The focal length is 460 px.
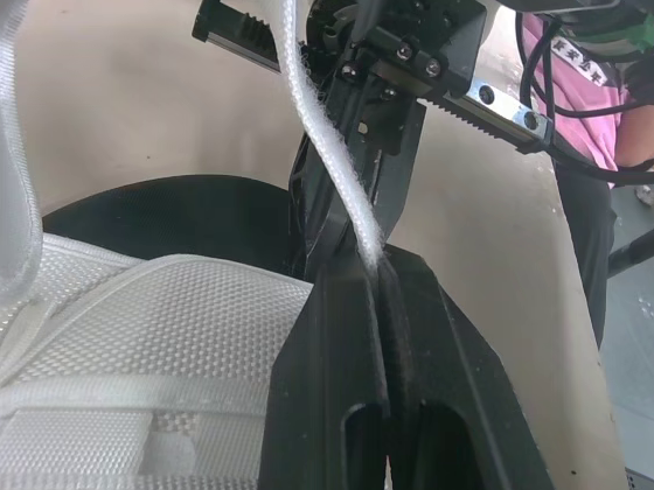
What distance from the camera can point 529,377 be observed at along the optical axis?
195mm

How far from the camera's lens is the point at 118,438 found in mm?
85

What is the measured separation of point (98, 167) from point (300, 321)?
0.400ft

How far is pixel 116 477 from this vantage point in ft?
0.26

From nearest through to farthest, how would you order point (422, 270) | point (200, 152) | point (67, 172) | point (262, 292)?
point (422, 270)
point (262, 292)
point (67, 172)
point (200, 152)

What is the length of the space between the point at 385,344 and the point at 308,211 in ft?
0.22

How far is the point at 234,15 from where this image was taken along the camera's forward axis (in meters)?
0.14

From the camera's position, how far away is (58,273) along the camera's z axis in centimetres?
10.9

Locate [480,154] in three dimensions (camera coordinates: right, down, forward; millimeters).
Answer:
(97, -57, 289)

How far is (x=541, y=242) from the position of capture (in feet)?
0.87

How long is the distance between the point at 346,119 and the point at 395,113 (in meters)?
0.02

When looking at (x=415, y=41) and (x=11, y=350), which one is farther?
(x=415, y=41)

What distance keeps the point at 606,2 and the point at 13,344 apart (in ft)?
0.47

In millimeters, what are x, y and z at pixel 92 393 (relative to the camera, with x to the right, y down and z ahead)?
(-46, 29, 90)

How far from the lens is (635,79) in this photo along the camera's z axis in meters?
0.26

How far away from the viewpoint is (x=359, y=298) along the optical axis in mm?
70

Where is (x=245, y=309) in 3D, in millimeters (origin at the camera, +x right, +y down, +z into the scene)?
(-19, 15, 108)

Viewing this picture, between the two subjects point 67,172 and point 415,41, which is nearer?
point 415,41

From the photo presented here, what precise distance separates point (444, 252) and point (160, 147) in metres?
0.13

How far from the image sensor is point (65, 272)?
0.362 ft

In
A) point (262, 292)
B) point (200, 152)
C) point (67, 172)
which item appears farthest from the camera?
point (200, 152)

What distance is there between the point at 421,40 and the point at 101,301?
4.08 inches

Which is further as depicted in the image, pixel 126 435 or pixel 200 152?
pixel 200 152
